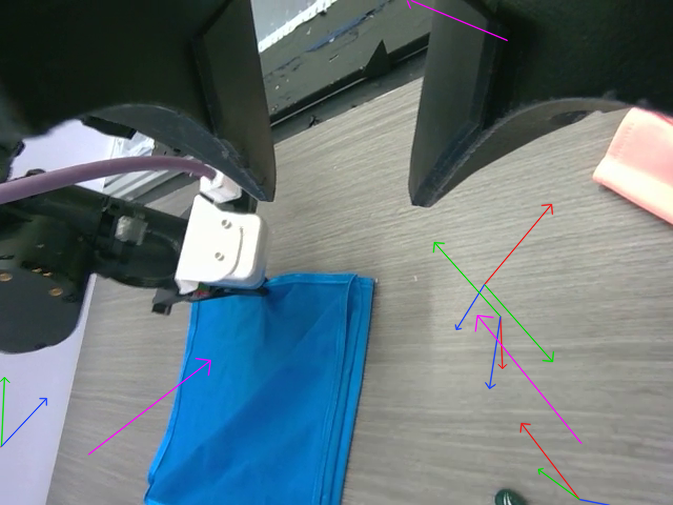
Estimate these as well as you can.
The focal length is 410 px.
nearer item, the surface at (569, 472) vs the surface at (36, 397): The surface at (569, 472)
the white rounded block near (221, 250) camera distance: 9.3 inches
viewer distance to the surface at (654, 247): 8.5 inches
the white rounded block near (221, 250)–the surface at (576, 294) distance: 8.0 inches
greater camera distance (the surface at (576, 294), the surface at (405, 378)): The surface at (405, 378)
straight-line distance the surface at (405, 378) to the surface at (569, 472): 4.3 inches
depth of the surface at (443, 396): 10.6 inches
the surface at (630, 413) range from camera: 8.0 inches
